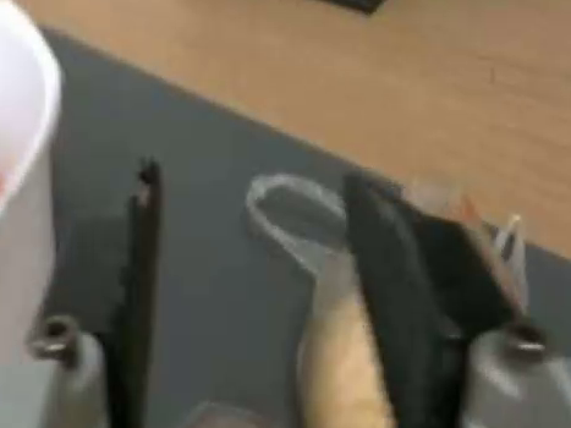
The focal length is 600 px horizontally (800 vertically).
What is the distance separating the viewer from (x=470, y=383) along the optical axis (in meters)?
0.089

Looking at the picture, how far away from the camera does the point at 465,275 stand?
0.329 feet

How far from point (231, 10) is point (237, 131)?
6.15 inches

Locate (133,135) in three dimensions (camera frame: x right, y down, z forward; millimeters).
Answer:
(-101, -40, 387)

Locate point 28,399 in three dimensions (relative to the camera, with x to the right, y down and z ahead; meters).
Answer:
(-0.031, 0.017, 0.068)

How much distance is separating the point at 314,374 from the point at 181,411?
6.4 cm

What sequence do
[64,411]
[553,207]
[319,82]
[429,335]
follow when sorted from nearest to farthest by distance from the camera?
[64,411] → [429,335] → [553,207] → [319,82]

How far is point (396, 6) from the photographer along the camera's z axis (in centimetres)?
51.7

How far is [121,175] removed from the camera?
36.1cm

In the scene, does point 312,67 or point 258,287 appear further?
point 312,67

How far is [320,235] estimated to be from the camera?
1.074 ft

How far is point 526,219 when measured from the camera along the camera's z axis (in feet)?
1.145

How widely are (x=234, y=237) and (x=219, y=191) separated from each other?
0.033 meters

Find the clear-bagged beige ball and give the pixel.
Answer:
(355, 389)

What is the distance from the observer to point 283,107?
421 millimetres

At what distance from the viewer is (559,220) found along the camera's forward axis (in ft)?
1.147

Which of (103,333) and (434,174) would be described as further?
(434,174)

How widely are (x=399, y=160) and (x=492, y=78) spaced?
0.108 m
